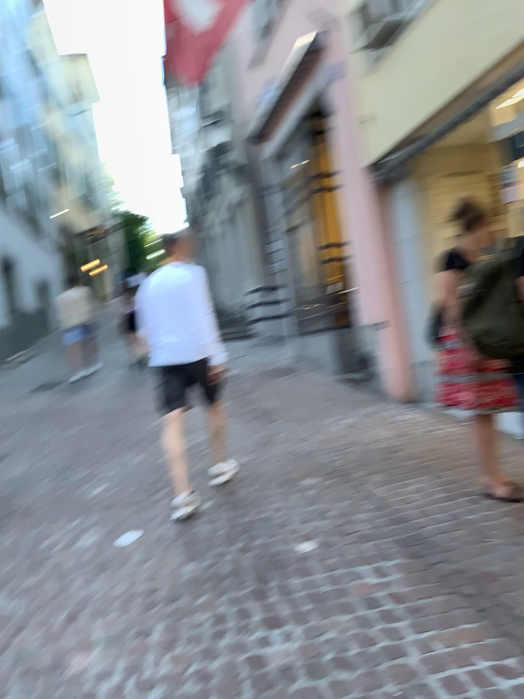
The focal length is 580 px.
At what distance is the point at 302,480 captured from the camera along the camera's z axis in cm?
399

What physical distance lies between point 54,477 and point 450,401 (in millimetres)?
2867

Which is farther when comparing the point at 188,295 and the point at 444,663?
the point at 188,295

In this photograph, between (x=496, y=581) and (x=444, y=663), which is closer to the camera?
(x=444, y=663)

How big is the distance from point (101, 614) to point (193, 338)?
1712 millimetres

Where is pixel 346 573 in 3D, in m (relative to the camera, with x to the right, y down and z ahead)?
(0.40, 1.08, 2.73)

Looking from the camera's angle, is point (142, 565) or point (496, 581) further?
point (142, 565)

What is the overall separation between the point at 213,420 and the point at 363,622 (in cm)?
217

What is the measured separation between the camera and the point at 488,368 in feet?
10.6

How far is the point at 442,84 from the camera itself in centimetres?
418

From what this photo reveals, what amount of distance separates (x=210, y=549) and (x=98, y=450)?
192 cm

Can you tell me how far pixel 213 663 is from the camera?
2.13 m

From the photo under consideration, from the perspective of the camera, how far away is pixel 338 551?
116 inches

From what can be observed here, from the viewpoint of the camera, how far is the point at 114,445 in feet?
15.6

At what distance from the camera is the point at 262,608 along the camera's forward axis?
8.13 feet

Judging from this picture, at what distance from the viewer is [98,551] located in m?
3.18

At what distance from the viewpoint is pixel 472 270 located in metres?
2.78

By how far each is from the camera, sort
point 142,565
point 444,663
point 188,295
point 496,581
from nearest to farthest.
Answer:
point 444,663 → point 496,581 → point 142,565 → point 188,295

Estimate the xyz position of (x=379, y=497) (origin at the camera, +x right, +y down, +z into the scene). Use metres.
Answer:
(0.73, 0.95, 3.59)

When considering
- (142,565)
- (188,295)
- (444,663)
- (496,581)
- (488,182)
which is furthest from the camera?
(488,182)

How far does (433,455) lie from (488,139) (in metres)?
2.32

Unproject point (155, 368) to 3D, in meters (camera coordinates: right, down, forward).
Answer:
(-0.66, 0.17, 3.67)

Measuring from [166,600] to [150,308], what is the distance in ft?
5.81
